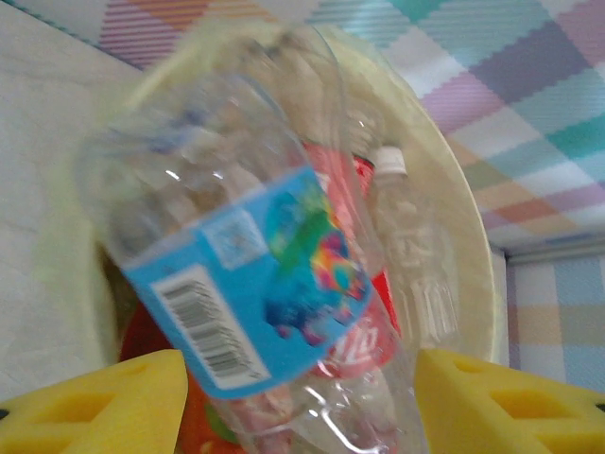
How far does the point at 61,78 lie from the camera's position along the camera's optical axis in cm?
40.8

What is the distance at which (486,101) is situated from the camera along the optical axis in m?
0.457

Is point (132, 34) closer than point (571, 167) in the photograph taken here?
Yes

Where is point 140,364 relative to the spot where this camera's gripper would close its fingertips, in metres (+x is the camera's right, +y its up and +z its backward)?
(-0.035, 0.005, 0.013)

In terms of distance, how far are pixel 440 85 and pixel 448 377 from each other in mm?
443

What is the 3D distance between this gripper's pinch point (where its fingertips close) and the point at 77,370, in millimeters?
360

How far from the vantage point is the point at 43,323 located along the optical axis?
1.160ft

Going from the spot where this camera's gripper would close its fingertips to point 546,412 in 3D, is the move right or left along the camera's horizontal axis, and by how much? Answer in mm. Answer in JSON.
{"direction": "right", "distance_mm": 44}

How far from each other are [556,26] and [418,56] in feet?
0.417

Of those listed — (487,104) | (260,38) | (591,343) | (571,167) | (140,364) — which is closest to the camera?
(140,364)

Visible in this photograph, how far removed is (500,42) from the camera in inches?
14.80

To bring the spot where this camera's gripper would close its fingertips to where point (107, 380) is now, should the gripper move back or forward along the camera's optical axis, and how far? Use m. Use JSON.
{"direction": "back", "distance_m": 0.020}

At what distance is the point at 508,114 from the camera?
0.473m

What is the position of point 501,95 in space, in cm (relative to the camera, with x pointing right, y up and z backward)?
(24.6, 16.0, -44.2)

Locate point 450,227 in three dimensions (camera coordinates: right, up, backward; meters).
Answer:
(0.118, 0.001, -0.284)

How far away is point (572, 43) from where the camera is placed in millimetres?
366

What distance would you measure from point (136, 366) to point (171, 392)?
0.034 feet

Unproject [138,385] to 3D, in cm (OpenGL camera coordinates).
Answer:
(-3.1, -3.0, -7.1)

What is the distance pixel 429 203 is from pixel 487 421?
246 mm

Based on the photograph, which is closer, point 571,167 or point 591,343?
point 571,167

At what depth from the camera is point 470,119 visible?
1.610ft

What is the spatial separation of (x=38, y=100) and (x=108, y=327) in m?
0.378

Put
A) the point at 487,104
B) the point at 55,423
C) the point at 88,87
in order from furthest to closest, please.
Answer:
the point at 487,104, the point at 88,87, the point at 55,423

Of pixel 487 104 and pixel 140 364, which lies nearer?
pixel 140 364

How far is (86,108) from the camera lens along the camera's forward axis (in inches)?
16.43

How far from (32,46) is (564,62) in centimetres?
57.2

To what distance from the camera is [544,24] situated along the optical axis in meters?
0.352
